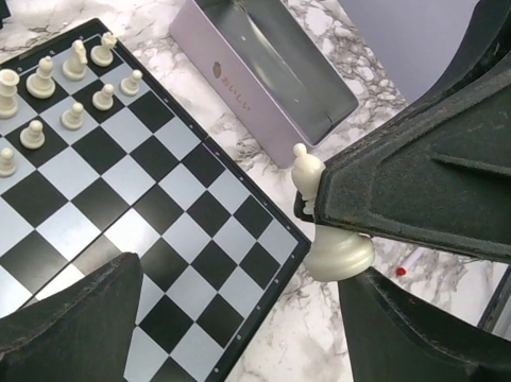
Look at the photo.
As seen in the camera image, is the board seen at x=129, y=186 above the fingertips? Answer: yes
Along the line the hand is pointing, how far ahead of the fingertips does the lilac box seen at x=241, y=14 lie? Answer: 0.427 metres
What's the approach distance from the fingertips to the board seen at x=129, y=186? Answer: 0.162 metres
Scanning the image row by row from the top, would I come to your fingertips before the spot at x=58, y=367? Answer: yes
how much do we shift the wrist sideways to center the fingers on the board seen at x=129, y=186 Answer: 0.094 metres left
